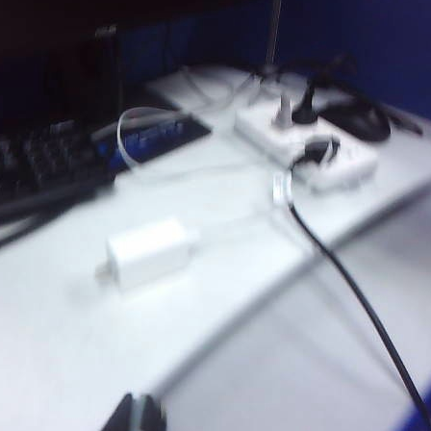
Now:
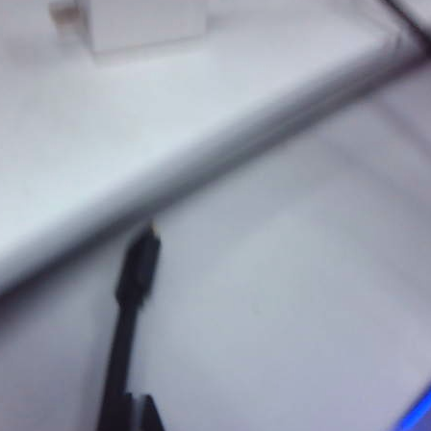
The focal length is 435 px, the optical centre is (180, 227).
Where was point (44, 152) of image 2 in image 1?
[102, 369]
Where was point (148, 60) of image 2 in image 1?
[156, 289]
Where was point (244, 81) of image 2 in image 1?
[214, 299]
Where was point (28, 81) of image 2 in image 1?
[87, 315]
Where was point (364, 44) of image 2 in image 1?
[289, 258]
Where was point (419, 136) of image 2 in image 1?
[338, 305]
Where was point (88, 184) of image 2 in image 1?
[128, 389]
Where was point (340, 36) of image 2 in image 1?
[274, 252]
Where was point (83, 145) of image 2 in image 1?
[123, 361]
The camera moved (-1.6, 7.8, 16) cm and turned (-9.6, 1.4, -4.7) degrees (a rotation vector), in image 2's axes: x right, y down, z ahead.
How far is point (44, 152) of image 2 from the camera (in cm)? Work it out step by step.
Same point in image 1: (102, 369)
Lens distortion: small
With the camera's turn undone = (102, 369) rotated by (9.6, -1.4, 4.7) degrees = (86, 285)
Parallax in y = 285 - 152 = 133 px
Pixels from centre = 285 - 227 = 58 px
Depth = (focal length * move down - pixels from centre * move ahead) / parallax = (435 * 7.8 - 58 * 16) / 133 = (3393 - 928) / 133 = 2465 / 133 = 18.5 cm
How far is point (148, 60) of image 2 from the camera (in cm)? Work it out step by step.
Same point in image 1: (156, 289)
Lens distortion: small
With the camera's turn undone = (156, 289) rotated by (9.6, -1.4, 4.7) degrees = (144, 213)
Parallax in y = 213 - 60 = 153 px
Pixels from centre = 213 - 227 = -14 px
Depth = (focal length * move down - pixels from centre * move ahead) / parallax = (435 * 7.8 - (-14) * 16) / 153 = (3393 - (-224)) / 153 = 3617 / 153 = 23.6 cm
